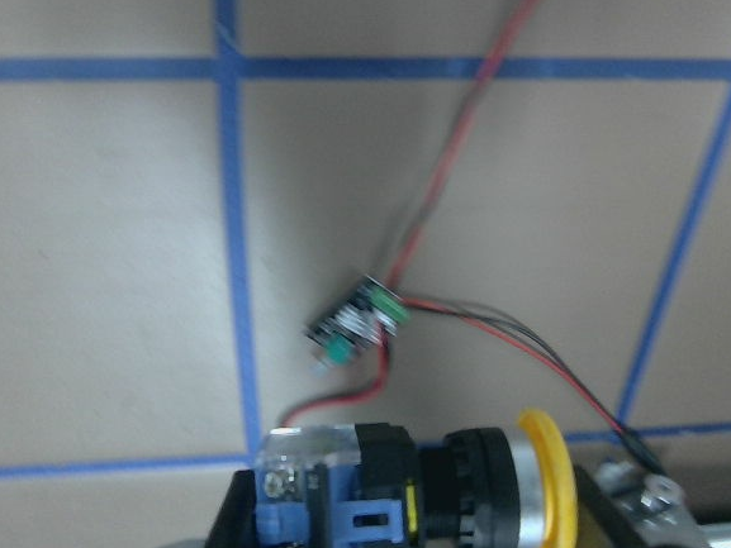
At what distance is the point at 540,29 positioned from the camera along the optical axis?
26.3 cm

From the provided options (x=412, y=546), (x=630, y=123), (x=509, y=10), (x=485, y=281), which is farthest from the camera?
(x=485, y=281)

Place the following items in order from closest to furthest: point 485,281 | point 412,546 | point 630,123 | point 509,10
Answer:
point 412,546 → point 509,10 → point 630,123 → point 485,281

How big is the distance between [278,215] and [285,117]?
49 millimetres

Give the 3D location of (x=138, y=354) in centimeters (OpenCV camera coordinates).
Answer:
(-12.5, 4.5, 32.3)

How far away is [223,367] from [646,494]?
0.917 feet

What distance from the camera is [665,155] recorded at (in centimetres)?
30.0

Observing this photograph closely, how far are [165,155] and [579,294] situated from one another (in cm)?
23.4

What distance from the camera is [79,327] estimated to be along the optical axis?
31.0 centimetres

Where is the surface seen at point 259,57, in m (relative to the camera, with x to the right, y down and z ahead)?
(-0.046, -0.094, 0.255)

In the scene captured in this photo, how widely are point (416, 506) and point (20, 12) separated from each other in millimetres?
240

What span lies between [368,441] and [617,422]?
0.29m

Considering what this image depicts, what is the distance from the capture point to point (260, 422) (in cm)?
35.7

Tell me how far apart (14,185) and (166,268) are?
0.08 meters

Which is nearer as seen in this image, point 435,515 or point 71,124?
point 435,515

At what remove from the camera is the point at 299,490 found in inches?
5.48

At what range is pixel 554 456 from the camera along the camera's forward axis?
14.5cm

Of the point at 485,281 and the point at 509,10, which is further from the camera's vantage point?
the point at 485,281

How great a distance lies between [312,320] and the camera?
1.063 ft

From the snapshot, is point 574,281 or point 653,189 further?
point 574,281

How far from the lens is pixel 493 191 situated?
0.980ft

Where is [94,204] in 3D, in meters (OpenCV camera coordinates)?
(-0.129, -0.033, 0.278)

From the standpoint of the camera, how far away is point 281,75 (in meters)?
0.26
